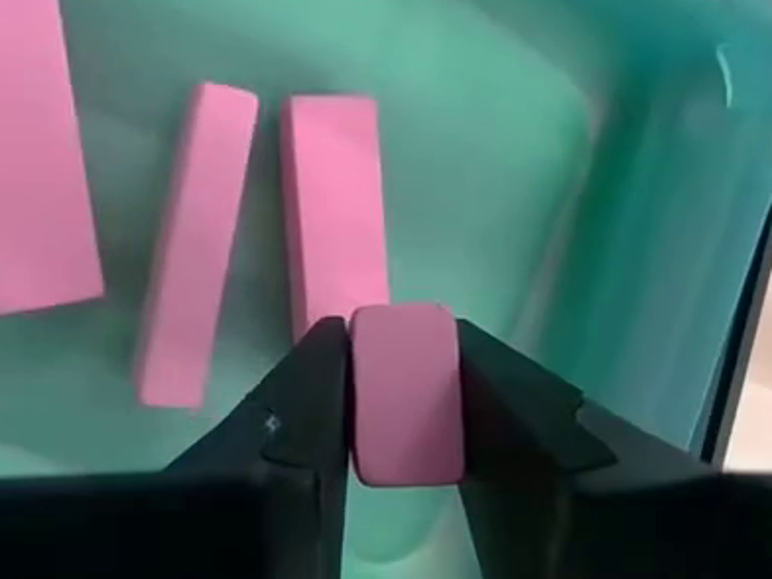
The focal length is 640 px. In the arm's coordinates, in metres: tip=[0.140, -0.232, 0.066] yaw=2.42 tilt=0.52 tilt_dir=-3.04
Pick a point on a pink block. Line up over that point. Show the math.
Pink block: at (402, 396)
Spot straight below the gripper: (296, 306)
Gap right in the image ~ -0.009 m, ignoring height (the point only appears right of the landing spot because of the viewpoint)
Gap up in the image ~ -0.004 m
Image right, in the arm's axes = (cos(yaw), sin(yaw)) = (cos(2.42), sin(2.42)) = (-0.751, 0.661)
Image up, in the arm's axes = (-sin(yaw), cos(yaw)) = (-0.661, -0.751)
Move = gap right * image right + gap up * image up = -0.009 * (-0.751, 0.661) + (-0.004) * (-0.661, -0.751) = (0.009, -0.003) m
Goal = tip + move = (0.140, -0.232) + (0.009, -0.003) = (0.149, -0.235) m
Distance to move = sqrt(0.009**2 + (-0.003)**2) = 0.009 m
Lined up before the move (within 0.02 m)? 0.009 < 0.02, so yes
